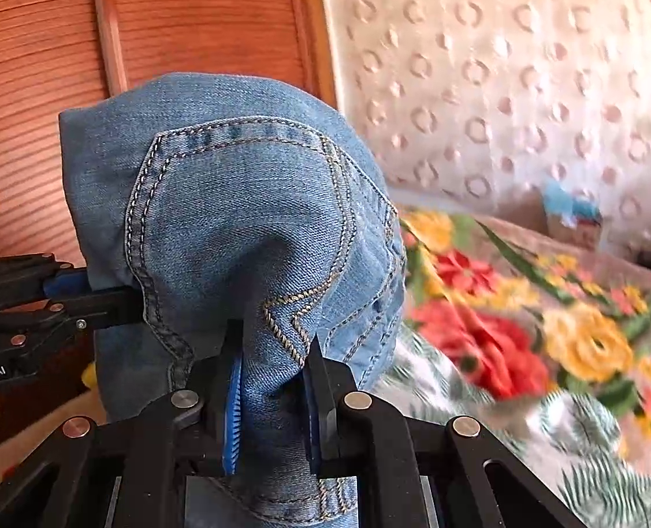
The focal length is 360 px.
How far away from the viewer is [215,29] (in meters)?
0.791

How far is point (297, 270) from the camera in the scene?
10.3 centimetres

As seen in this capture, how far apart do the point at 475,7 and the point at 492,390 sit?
172.3 cm

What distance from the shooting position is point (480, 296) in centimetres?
97.2

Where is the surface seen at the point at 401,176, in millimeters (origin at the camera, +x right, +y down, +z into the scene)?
(465, -512, 2124)

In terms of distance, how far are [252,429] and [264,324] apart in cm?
3.4

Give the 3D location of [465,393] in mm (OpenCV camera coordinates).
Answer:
(278, 249, 643)

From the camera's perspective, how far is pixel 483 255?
1132 millimetres

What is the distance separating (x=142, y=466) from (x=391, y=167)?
221.2cm

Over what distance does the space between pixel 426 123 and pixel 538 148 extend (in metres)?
0.640

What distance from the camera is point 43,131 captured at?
1.785 feet

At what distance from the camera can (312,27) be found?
107.0cm

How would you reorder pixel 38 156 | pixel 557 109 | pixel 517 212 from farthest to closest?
1. pixel 517 212
2. pixel 557 109
3. pixel 38 156

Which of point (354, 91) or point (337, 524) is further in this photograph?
point (354, 91)

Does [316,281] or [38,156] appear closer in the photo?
[316,281]

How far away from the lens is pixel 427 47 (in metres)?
1.646

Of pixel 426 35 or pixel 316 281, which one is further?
pixel 426 35

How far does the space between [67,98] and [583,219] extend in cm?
197.8

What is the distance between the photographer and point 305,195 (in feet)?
0.345

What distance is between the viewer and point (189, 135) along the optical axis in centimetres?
10.3

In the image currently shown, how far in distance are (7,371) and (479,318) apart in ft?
3.134

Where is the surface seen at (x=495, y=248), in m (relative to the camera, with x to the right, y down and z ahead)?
(0.580, -0.047, 1.152)

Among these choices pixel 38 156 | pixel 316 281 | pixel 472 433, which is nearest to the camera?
pixel 472 433
